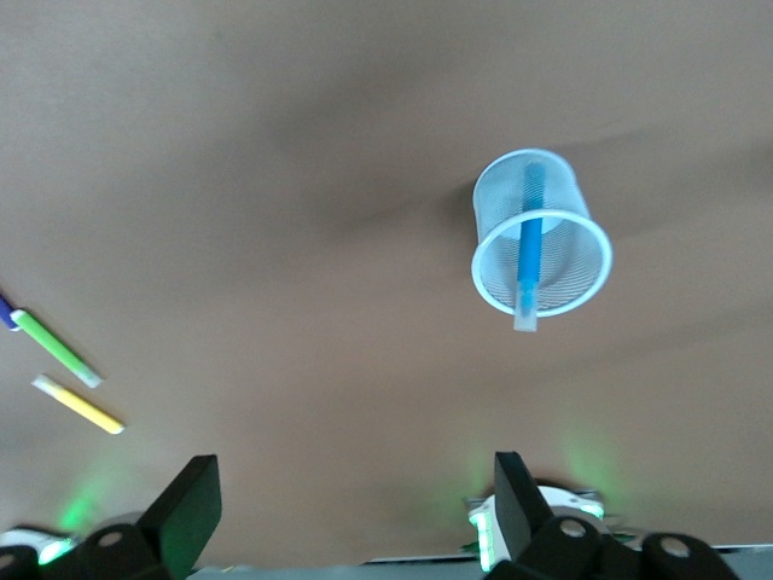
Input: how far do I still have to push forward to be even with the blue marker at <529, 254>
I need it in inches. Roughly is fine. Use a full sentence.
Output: The fingertips would draw even with the blue marker at <529, 254> after a forward move of 7 in.
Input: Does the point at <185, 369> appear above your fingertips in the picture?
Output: Yes.
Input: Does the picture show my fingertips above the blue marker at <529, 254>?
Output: No.
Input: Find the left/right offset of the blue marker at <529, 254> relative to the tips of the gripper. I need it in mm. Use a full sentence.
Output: The TCP must translate sideways to align with the blue marker at <529, 254>, by 115 mm right.
